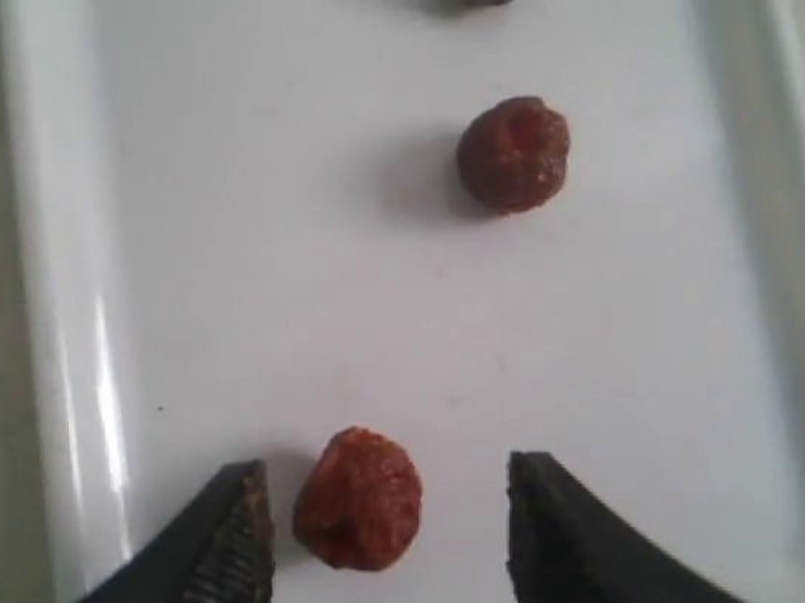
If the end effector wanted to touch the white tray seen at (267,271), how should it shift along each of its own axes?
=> left 2.8 centimetres, up 2.1 centimetres, forward 6.6 centimetres
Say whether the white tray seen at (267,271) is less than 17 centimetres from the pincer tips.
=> yes
